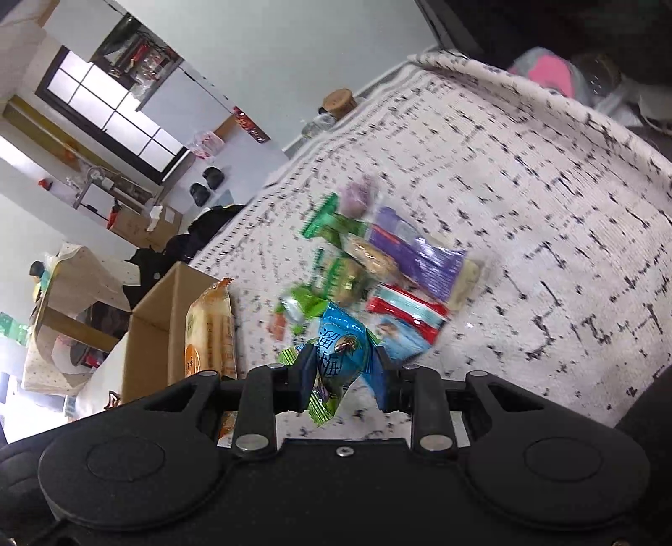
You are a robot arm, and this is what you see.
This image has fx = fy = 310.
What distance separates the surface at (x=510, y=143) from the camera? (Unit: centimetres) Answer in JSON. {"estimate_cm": 24.9}
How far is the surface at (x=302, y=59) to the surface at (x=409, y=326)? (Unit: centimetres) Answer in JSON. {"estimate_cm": 127.2}
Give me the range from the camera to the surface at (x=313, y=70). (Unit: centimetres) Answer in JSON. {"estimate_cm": 112.5}
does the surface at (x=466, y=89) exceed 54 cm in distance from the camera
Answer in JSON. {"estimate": false}
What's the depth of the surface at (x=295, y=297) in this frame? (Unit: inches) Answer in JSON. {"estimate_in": 11.6}
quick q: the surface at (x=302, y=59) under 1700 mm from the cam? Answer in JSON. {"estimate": true}
